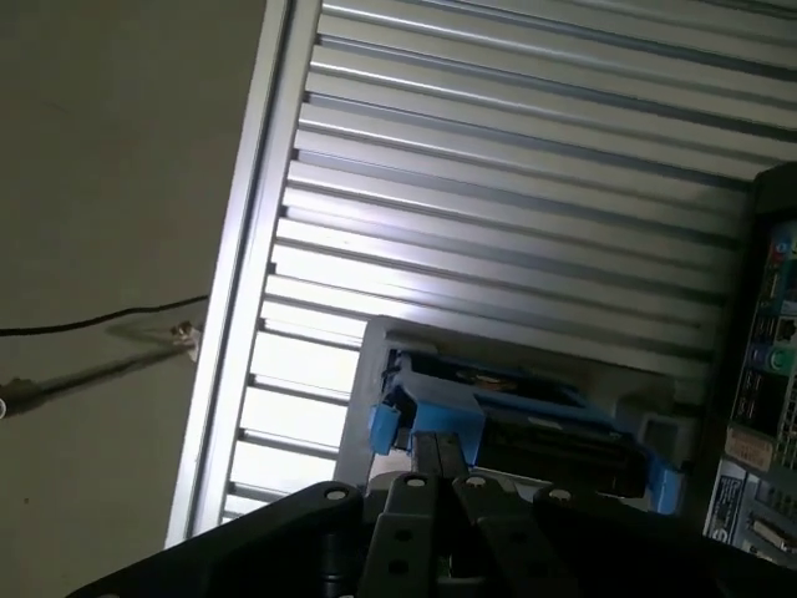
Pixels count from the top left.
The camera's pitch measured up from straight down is 1°.
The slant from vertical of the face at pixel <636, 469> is 83°.
